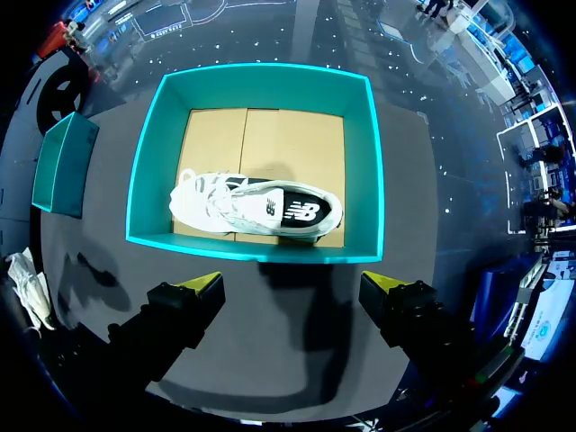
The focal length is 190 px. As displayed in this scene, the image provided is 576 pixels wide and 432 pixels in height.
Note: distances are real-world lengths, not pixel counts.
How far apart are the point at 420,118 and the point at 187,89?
601 millimetres

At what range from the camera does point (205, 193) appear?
11.02 inches

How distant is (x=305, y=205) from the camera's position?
0.312m

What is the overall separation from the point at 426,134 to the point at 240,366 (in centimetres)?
77.6

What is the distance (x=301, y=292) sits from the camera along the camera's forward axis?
13.83 inches

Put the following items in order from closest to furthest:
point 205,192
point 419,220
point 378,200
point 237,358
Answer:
1. point 378,200
2. point 205,192
3. point 237,358
4. point 419,220

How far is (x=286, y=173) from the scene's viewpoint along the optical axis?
1.206ft

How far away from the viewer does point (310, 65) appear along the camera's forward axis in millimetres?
407

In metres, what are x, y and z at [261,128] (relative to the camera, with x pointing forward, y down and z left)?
(0.372, -0.166, 0.064)

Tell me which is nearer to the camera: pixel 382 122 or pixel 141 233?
pixel 141 233

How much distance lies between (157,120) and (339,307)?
506 mm

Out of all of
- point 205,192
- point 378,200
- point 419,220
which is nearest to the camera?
point 378,200

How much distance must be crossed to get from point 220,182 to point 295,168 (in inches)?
5.99

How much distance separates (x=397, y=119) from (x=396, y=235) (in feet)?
0.989

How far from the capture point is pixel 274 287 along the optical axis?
34.8 cm

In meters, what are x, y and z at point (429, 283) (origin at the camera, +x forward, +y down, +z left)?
(0.376, 0.198, -0.361)

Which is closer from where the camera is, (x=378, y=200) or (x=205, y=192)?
(x=378, y=200)

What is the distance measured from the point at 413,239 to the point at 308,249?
0.900 feet

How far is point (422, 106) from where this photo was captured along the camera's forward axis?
1.404ft

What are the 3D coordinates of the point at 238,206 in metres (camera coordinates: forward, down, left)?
(0.266, -0.002, 0.076)

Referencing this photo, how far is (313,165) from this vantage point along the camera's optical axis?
373mm

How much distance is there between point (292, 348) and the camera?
33.6 cm

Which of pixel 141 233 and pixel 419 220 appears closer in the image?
pixel 141 233
